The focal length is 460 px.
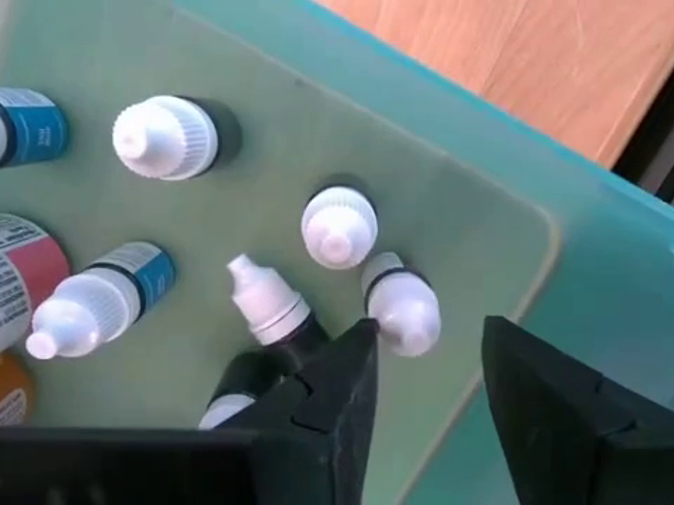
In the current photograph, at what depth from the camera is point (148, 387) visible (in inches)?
6.02

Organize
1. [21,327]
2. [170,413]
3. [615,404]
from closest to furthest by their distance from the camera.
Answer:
1. [615,404]
2. [21,327]
3. [170,413]

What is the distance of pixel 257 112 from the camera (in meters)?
0.129

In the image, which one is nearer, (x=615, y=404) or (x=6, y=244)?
(x=615, y=404)

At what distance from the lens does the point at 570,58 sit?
125 mm

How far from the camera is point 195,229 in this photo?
0.138 m

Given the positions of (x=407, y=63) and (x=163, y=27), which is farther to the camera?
(x=163, y=27)

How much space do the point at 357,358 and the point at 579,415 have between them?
0.122 feet

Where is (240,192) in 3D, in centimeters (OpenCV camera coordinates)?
(-2.8, -1.7, 13.5)

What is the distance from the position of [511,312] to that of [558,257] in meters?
0.023

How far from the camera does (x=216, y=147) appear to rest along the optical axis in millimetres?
110

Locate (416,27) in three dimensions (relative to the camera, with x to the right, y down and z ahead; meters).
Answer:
(0.022, -0.062, 0.123)

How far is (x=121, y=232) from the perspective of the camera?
138 millimetres

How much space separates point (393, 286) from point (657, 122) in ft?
0.325

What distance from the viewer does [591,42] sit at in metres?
0.124

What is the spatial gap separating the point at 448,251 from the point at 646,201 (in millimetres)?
74

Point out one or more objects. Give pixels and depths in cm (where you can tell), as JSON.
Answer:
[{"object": "small white-capped bottle", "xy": [405, 312], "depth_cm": 10.3}, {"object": "translucent green tray", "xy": [611, 267]}]

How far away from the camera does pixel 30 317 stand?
125 mm
